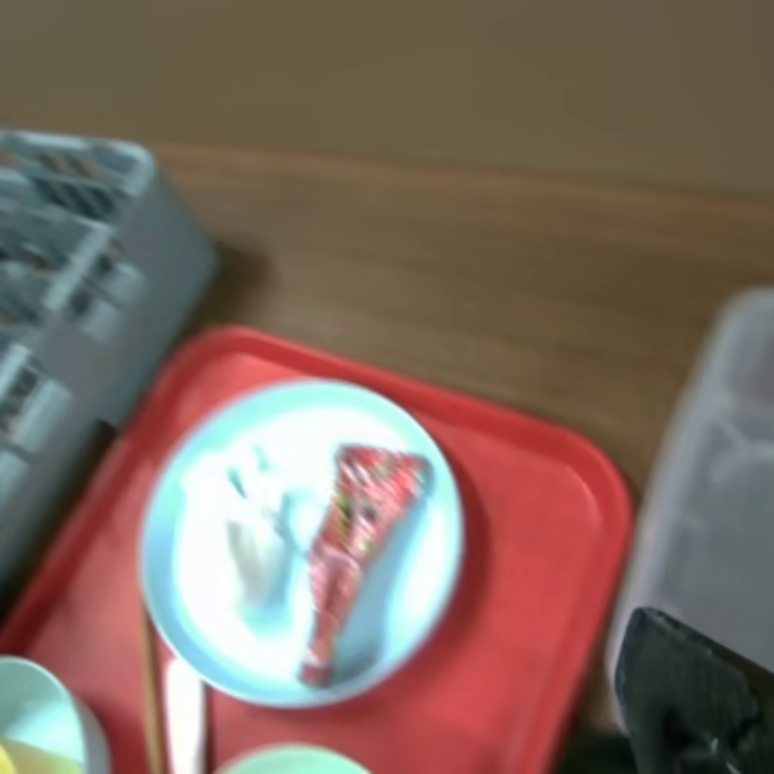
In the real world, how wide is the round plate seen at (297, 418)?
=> 7.2 inches
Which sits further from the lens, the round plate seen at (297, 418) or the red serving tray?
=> the round plate
